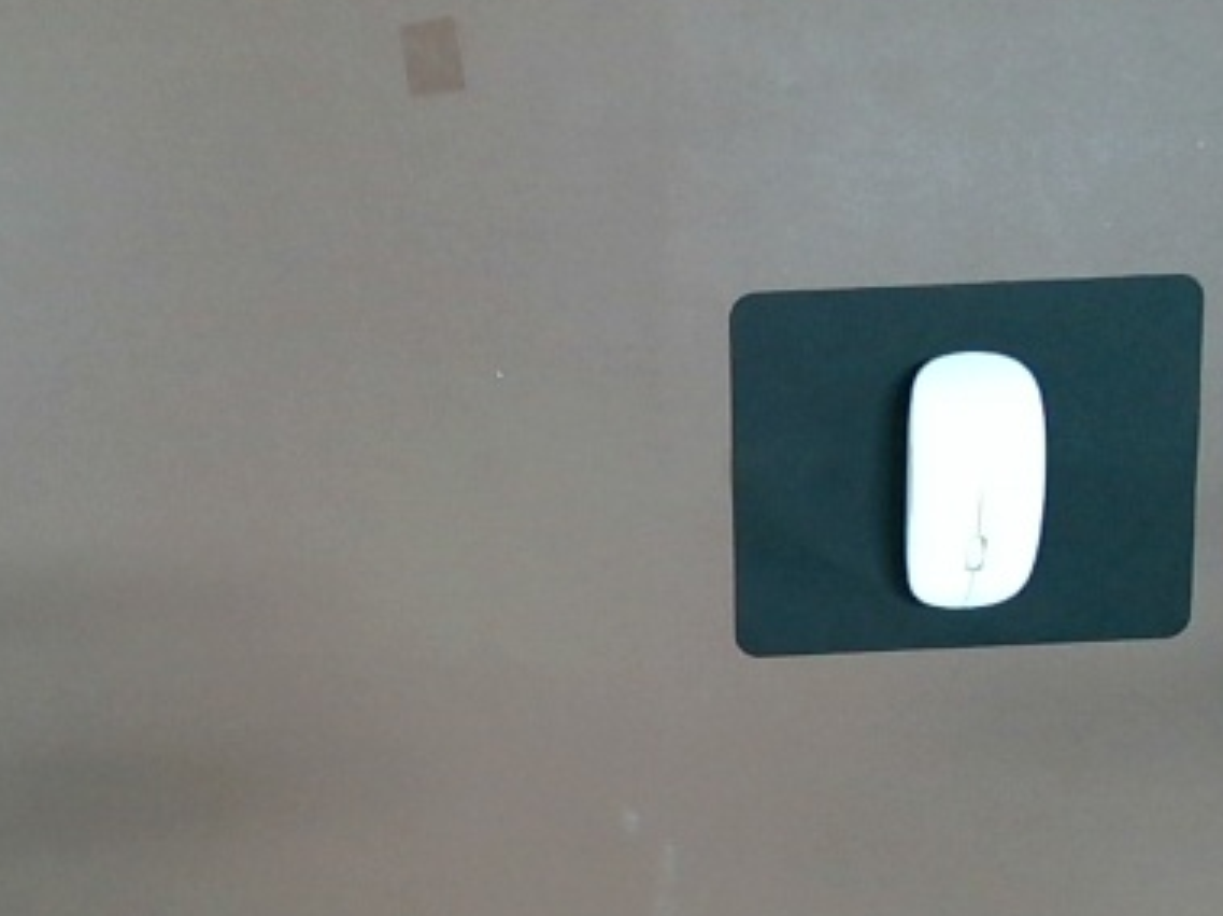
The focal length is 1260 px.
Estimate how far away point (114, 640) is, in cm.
56.6
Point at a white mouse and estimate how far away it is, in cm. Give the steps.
Location: (979, 414)
Edge pixels: (972, 608), (979, 354)
Apparent span = √((979 − 972)² + (608 − 354)²) = 254 px
Actual span ≈ 11.1 cm
Distance from the camera = focal length × actual span ÷ apparent span = 1260 × 11.1 ÷ 254 = 55.1 cm
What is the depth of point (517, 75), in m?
0.527
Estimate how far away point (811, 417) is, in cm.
54.8
